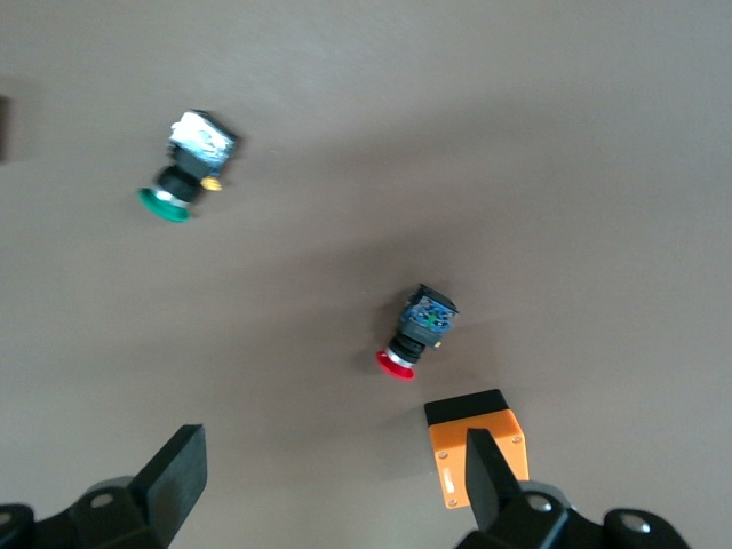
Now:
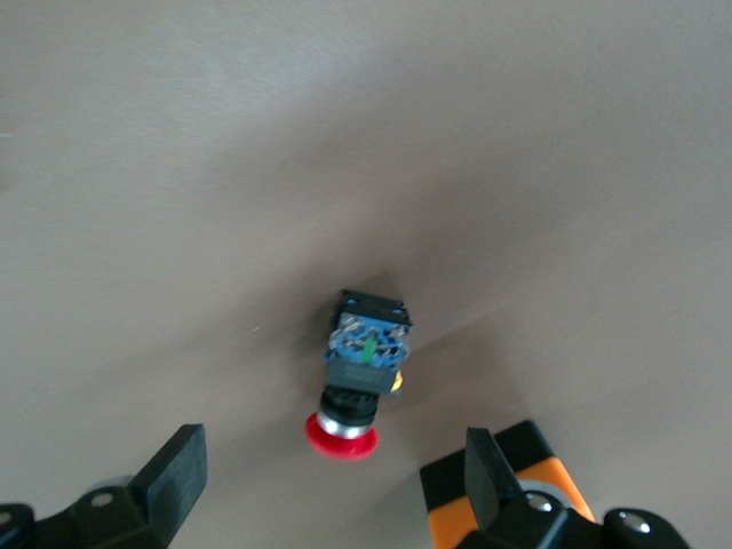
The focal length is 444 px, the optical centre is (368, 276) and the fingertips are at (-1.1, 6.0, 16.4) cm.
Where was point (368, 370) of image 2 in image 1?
[427, 331]
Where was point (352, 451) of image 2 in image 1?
[402, 374]
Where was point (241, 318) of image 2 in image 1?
[353, 279]
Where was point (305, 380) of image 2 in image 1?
[380, 330]
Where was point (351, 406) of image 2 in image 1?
[410, 349]
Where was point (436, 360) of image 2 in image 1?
[458, 338]
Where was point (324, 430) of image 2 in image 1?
[389, 358]
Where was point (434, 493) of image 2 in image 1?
[433, 416]
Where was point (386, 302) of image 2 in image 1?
[443, 297]
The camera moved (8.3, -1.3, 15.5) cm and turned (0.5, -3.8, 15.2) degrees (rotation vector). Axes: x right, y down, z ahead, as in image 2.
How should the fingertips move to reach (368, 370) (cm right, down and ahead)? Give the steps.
In image 1: (427, 331)
Lens distortion: small
Corrected for the turn = (427, 331) rotated by (-0.5, 3.8, -15.2) degrees = (470, 314)
Disparity in x = 470 - 368 = 102 px
Pixels from centre = 470 - 368 = 102 px
Depth = (focal length * move right - pixels from centre * move ahead) / disparity = (444 * 8.3 - 102 * 15.5) / 102 = (3685.2 - 1581) / 102 = 2104.2 / 102 = 20.6 cm
Right of the camera = (x - centre x) * depth / focal length = (368 - 368) * 20.6 / 444 = 0.0 cm
Down from the camera = (y - centre y) * depth / focal length = (370 - 276) * 20.6 / 444 = 4.4 cm
From the fingertips = (right, down, depth) - fingertips = (0.0, 4.4, 20.6) - (-1.1, 6.0, 16.4) = (1.1, -1.6, 4.2) cm
Between the fingers? no
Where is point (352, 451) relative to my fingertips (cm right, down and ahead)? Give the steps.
In image 1: (402, 374)
Lens distortion: small
Corrected for the turn = (402, 374) rotated by (-0.5, 3.8, -15.2) degrees = (457, 363)
Disparity in x = 457 - 352 = 105 px
Pixels from centre = 457 - 368 = 89 px
Depth = (focal length * move right - pixels from centre * move ahead) / disparity = (444 * 8.3 - 89 * 15.5) / 105 = (3685.2 - 1379.5) / 105 = 2305.7 / 105 = 22.0 cm
Right of the camera = (x - centre x) * depth / focal length = (352 - 368) * 22.0 / 444 = -0.8 cm
Down from the camera = (y - centre y) * depth / focal length = (451 - 276) * 22.0 / 444 = 8.7 cm
From the fingertips = (right, down, depth) - fingertips = (-0.8, 8.7, 22.0) - (-1.1, 6.0, 16.4) = (0.3, 2.7, 5.6) cm
Between the fingers? no
